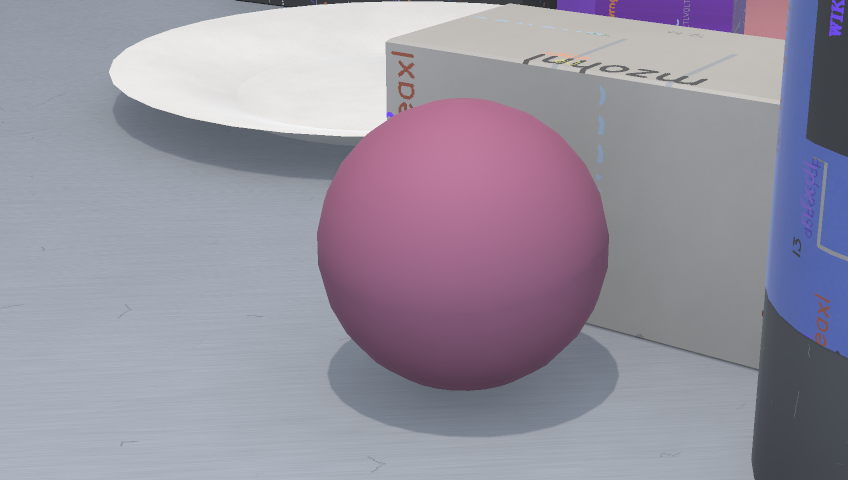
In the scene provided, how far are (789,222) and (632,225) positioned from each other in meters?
0.087

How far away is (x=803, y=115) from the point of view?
261mm

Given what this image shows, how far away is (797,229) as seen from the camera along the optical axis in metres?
0.267

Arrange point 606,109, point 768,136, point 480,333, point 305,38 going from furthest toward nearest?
point 305,38 > point 606,109 > point 768,136 > point 480,333

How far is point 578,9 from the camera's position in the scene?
0.689 metres

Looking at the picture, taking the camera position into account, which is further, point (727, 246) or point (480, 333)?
point (727, 246)

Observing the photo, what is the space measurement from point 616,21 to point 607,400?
0.121 meters

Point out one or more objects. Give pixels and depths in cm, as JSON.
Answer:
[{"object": "ball", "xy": [463, 244], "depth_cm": 29.9}]

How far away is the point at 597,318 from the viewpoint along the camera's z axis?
36.9 centimetres

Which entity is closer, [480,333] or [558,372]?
[480,333]

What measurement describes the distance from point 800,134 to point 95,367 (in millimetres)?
179

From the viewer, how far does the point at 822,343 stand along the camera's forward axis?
0.264 meters

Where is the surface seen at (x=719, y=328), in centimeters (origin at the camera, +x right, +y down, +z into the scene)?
(7.1, 2.1, 34.8)

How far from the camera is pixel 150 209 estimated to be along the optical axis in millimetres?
459

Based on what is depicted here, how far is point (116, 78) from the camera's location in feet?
1.800

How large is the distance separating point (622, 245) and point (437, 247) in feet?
0.244

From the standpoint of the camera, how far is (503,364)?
0.313 m

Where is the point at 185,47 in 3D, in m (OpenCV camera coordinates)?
(-0.101, -0.081, 0.613)
